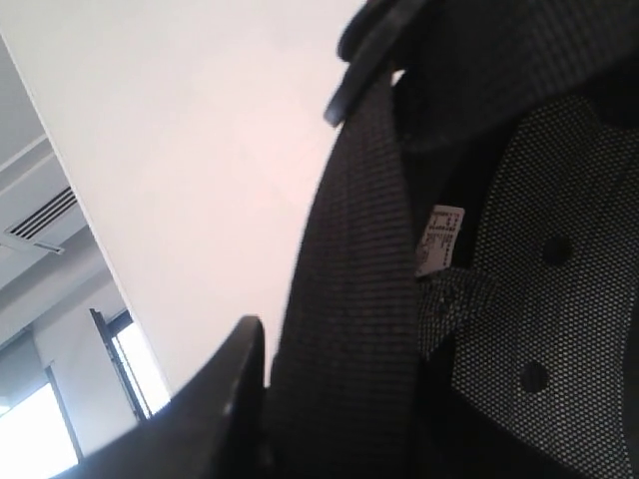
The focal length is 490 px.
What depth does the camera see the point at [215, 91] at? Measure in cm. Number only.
102.6
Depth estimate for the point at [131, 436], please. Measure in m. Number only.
0.068
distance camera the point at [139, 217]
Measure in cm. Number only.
110.4
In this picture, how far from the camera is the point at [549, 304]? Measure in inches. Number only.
7.6
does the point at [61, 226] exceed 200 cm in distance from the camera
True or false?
True.
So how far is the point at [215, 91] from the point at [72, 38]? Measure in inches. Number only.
26.2
